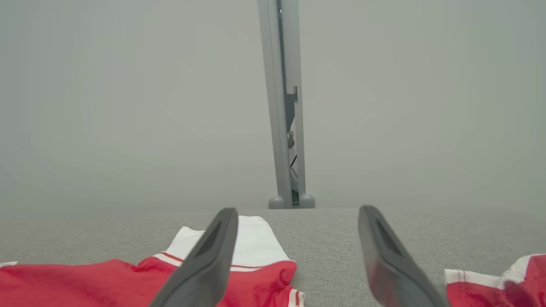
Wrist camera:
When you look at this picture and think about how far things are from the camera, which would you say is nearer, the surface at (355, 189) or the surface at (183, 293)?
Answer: surface at (183, 293)
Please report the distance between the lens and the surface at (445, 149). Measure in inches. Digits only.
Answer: 26
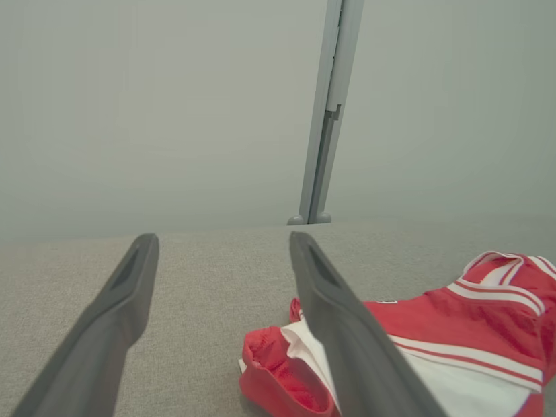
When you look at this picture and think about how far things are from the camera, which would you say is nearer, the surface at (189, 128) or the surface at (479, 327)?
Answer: surface at (479, 327)
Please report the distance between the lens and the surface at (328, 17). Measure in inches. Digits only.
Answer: 26
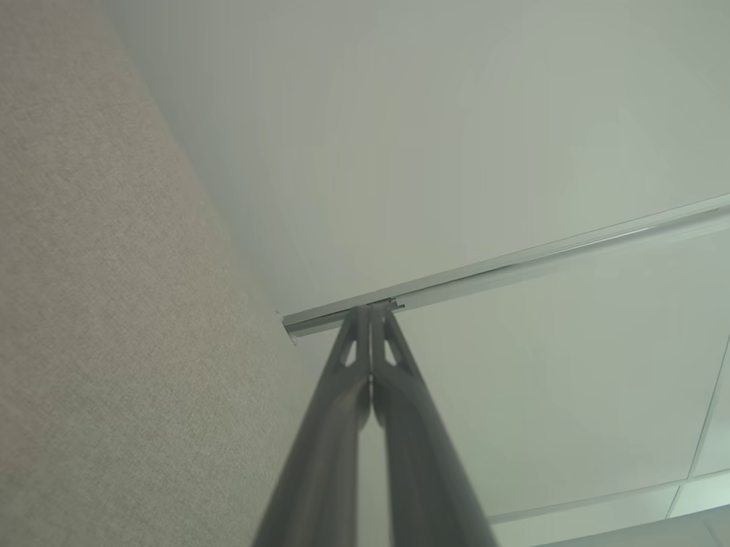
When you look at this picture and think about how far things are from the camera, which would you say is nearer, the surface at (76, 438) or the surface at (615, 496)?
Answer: surface at (76, 438)
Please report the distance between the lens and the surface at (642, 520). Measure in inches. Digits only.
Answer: 48
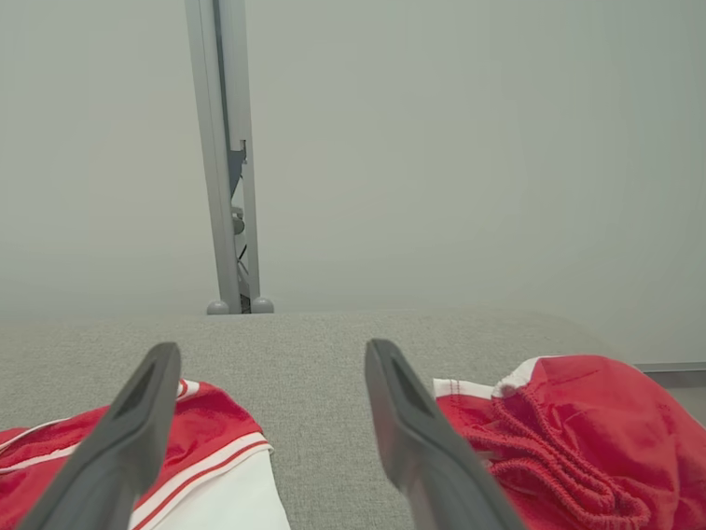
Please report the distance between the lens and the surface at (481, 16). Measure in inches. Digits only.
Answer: 26
